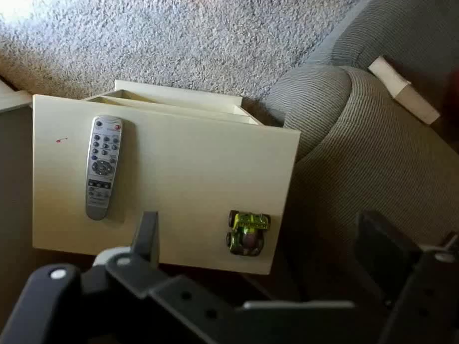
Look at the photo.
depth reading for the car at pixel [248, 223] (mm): 605
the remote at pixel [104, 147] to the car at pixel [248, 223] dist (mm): 263
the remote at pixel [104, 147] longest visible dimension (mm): 167
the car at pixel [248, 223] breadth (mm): 56
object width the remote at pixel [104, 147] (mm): 43
